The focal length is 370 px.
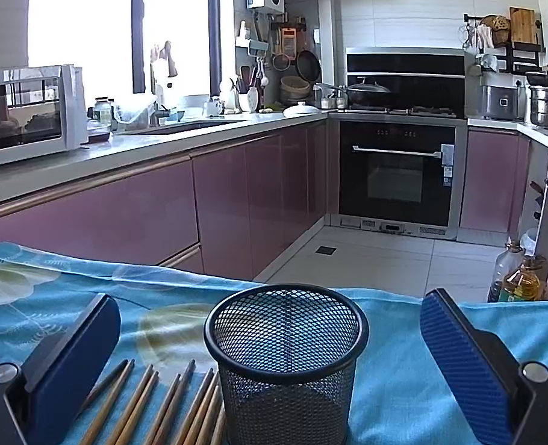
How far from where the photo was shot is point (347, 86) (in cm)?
246.4

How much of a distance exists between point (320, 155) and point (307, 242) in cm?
57.2

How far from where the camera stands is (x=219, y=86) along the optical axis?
7.796 feet

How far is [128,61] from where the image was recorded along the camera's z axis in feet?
5.467

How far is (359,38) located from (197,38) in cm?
126.3

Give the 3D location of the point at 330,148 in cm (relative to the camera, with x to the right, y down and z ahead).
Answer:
(37.7, -48.6, 239.1)

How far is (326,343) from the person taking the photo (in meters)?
0.215

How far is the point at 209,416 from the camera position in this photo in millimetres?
240

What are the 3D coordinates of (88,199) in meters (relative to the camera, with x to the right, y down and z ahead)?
(-0.461, -0.052, 0.836)

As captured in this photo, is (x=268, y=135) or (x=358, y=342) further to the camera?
(x=268, y=135)

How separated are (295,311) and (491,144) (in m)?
2.159

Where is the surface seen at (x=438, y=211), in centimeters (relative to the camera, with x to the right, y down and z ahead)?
(105.2, -5.6, 220.1)

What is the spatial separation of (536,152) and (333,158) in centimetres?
130.3

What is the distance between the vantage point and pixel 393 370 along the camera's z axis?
0.916 feet

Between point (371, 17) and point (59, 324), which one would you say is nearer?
point (59, 324)

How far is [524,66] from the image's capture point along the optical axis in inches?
79.98

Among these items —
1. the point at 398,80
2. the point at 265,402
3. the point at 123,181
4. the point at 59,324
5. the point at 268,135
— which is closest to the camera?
the point at 265,402

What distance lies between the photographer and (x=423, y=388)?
25.4 cm

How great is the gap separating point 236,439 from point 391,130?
7.297 feet

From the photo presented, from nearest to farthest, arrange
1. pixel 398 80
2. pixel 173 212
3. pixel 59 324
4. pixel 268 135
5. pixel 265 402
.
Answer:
pixel 265 402 < pixel 59 324 < pixel 173 212 < pixel 268 135 < pixel 398 80

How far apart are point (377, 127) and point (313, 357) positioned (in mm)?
2197

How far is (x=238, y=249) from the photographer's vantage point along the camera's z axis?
1568 mm

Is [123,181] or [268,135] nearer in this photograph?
[123,181]
